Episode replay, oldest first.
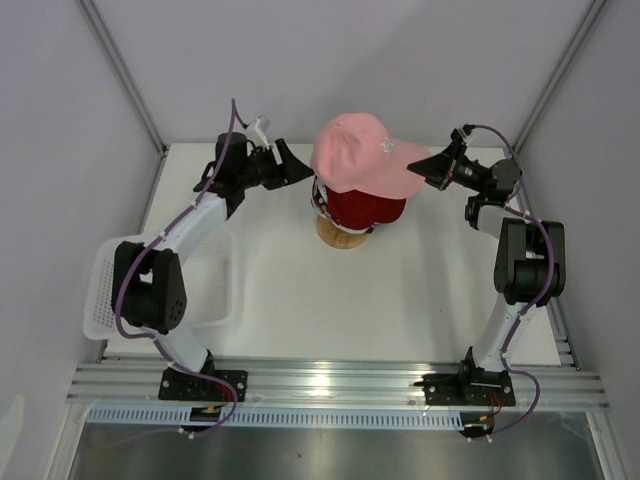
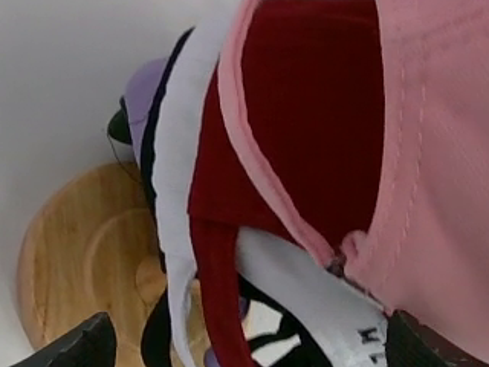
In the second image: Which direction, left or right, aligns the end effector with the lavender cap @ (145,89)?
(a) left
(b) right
(a)
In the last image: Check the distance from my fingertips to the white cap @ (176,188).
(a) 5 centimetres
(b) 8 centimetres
(b)
